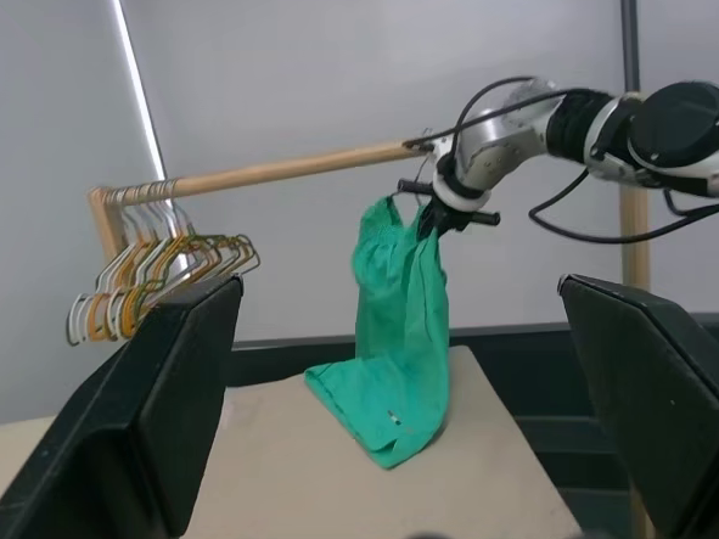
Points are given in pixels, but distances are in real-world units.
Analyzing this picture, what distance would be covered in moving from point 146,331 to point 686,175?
37.1 centimetres

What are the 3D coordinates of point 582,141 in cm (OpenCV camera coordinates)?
(18.5, -10.7, 39.8)

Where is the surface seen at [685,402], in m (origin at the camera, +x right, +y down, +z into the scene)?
(0.045, 0.018, 0.066)

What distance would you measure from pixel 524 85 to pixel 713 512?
1.496 ft

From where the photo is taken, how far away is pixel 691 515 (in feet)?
0.216

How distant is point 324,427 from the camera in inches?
22.08

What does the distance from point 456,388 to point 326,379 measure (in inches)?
7.02

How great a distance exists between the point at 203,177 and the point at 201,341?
25.89 inches

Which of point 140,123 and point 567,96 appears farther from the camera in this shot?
point 140,123

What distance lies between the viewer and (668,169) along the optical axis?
0.336 metres

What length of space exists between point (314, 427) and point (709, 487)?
53.5 cm

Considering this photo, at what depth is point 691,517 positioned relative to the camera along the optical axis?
0.066 meters

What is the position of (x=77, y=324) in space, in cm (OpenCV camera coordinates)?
(-36.1, 7.0, 60.1)

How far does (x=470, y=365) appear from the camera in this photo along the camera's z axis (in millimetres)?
643

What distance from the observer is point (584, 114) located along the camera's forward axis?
1.296 feet

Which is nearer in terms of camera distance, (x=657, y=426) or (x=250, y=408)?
(x=657, y=426)

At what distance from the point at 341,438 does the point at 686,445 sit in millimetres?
500

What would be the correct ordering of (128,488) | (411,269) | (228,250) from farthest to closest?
(228,250) > (411,269) > (128,488)

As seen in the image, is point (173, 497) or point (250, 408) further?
point (250, 408)

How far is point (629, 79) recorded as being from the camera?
39.86 inches

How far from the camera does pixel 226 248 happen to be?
0.807 metres

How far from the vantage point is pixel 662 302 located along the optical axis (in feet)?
0.257

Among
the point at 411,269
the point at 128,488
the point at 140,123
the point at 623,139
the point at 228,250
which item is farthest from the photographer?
the point at 140,123
